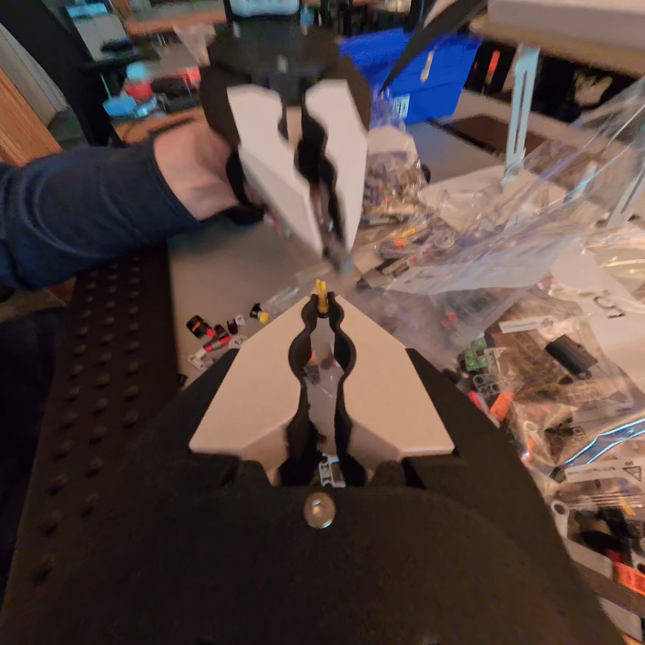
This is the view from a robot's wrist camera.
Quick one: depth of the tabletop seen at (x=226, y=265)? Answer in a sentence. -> The tabletop seen at (x=226, y=265) appears at a camera distance of 0.319 m.
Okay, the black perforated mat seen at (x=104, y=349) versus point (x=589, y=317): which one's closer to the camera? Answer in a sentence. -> Comparing the black perforated mat seen at (x=104, y=349) with point (x=589, y=317), the nearer to the camera is point (x=589, y=317).
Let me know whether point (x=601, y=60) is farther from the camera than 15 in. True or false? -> False
